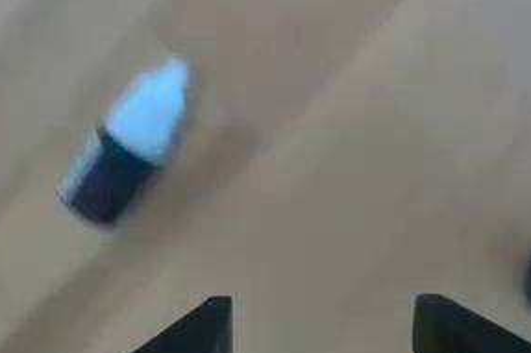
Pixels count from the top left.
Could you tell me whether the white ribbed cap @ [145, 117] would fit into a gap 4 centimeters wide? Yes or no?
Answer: Yes
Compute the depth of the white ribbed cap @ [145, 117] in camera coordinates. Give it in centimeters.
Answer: Approx. 15.6 centimeters
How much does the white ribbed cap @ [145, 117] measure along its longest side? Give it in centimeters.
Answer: Approx. 2.7 centimeters
